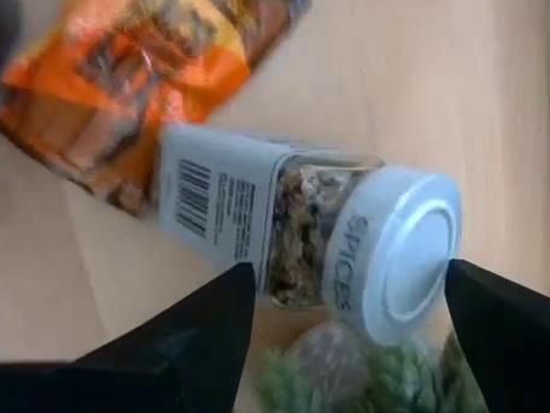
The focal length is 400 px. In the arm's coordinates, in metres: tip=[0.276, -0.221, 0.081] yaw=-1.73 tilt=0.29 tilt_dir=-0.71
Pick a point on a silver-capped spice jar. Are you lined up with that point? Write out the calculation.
Silver-capped spice jar: at (309, 235)
Where the gripper would land: (346, 283)
Error right in the image ≈ -0.011 m
Error up in the image ≈ 0.014 m
Image right, in the arm's axes = (cos(yaw), sin(yaw)) = (cos(-1.73), sin(-1.73)) = (-0.159, -0.987)
Image up, in the arm's axes = (-sin(yaw), cos(yaw)) = (0.987, -0.159)
Move = error right × image right + error up × image up = -0.011 × (-0.159, -0.987) + 0.014 × (0.987, -0.159) = (0.016, 0.009) m
Goal = tip + move = (0.276, -0.221) + (0.016, 0.009) = (0.292, -0.212) m
Distance to move = √(0.016² + 0.009²) = 0.018 m
Lined up (within 0.02 m)? 0.018 < 0.02, so yes
